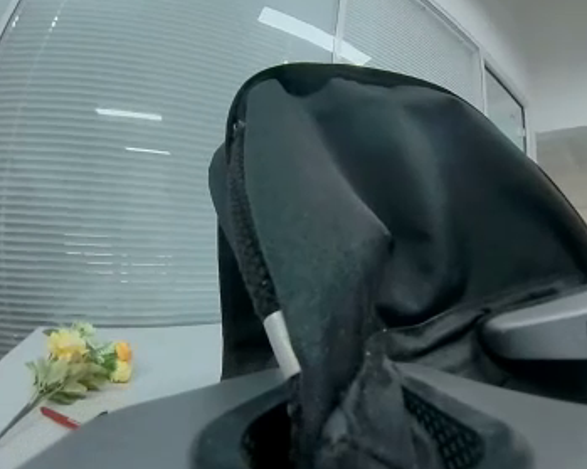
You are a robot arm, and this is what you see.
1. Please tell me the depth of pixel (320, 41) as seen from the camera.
786 millimeters.
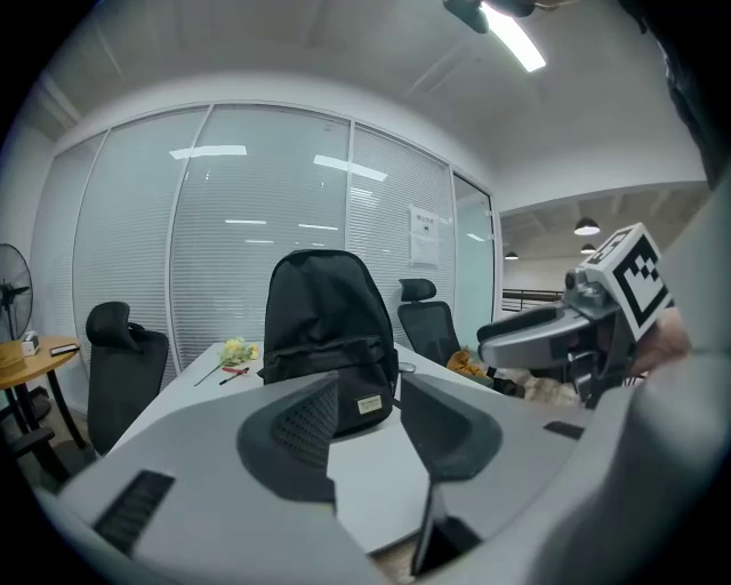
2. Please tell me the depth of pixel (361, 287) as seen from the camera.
351 millimeters.
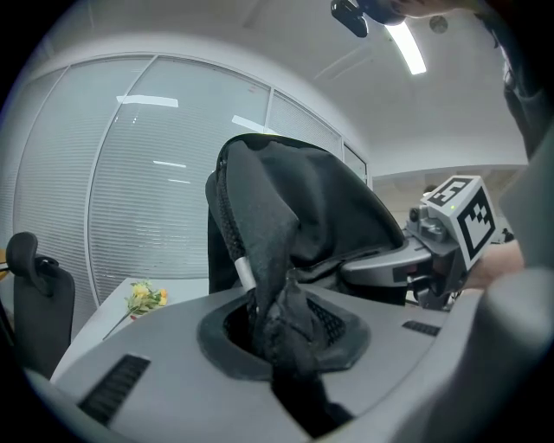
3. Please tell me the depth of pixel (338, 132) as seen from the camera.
1429 millimeters.
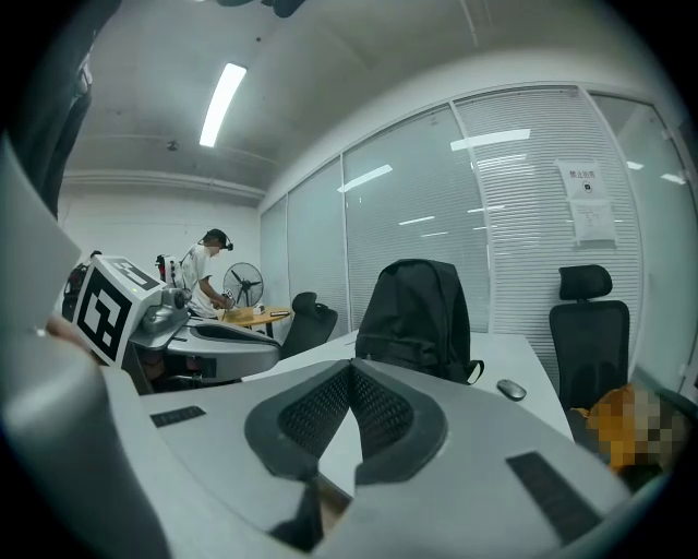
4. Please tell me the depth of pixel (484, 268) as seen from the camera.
786 millimeters.
